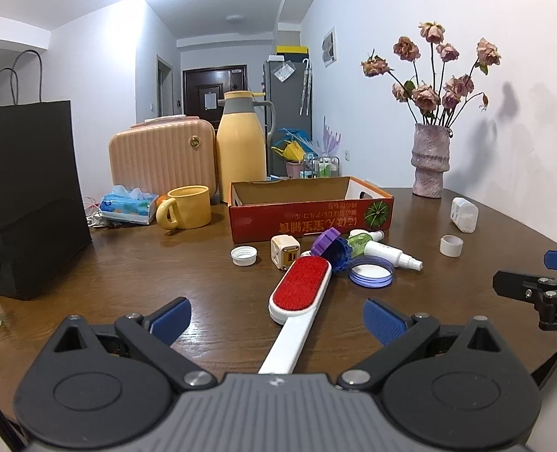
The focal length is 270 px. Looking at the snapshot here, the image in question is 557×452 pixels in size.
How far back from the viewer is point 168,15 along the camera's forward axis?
2703 mm

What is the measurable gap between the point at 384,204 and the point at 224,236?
328 mm

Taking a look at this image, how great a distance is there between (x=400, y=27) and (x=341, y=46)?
0.957 m

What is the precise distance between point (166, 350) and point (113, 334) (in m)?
0.029

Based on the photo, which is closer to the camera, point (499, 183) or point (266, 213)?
point (266, 213)

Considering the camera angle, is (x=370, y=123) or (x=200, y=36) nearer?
(x=370, y=123)

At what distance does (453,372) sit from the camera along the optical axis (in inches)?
2.05

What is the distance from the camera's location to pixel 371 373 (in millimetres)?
60

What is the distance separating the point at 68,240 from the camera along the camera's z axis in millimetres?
436

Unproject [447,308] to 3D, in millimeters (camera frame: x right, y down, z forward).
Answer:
(220, 106, 292)

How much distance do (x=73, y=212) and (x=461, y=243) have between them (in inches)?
30.53

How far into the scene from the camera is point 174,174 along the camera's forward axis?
0.688 metres

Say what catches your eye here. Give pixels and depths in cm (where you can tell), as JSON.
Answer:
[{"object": "cream cube", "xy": [285, 251], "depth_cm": 39.1}, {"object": "yellow mug", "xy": [187, 211], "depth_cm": 56.0}, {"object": "blue-rimmed lid", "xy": [371, 271]}, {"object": "purple cap", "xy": [324, 241], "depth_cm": 38.0}, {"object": "open red cardboard box", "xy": [312, 218], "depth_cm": 50.0}, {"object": "white spray bottle", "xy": [391, 253], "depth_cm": 39.4}]

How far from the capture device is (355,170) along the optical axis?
199.9 centimetres

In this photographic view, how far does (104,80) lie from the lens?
2213 millimetres

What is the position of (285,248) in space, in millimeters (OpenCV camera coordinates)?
(10, 33, 393)

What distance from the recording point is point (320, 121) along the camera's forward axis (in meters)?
2.807

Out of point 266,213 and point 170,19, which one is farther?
point 170,19
